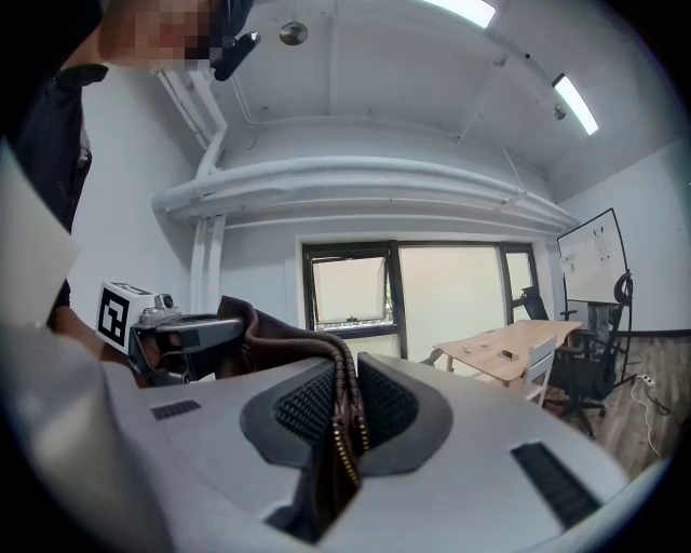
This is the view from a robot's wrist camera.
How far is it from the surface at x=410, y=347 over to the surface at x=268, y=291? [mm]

About 1515 mm, straight-line.

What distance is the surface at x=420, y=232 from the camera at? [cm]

I'd estimate 146.4 cm.

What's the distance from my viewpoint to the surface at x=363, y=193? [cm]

112.9 cm or so.

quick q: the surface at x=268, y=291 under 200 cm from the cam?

yep

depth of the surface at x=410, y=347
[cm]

I'd say 161.2 cm.

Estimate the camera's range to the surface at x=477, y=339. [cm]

120.6 cm from the camera.

